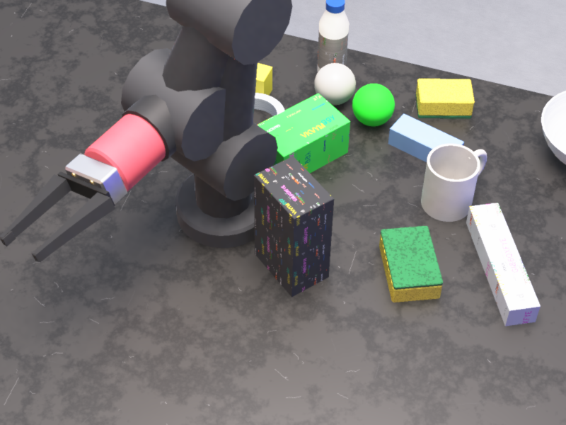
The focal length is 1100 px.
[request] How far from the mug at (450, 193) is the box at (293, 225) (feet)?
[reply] 0.9 ft
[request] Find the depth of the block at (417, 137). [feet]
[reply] 5.5 ft
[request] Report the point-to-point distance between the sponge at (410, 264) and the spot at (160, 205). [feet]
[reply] 1.3 ft
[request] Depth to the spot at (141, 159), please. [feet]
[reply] 4.5 ft
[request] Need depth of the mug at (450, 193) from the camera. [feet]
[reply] 5.2 ft
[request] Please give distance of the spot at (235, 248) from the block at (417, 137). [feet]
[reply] 1.1 ft
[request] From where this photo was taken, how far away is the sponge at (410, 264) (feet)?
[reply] 5.0 ft
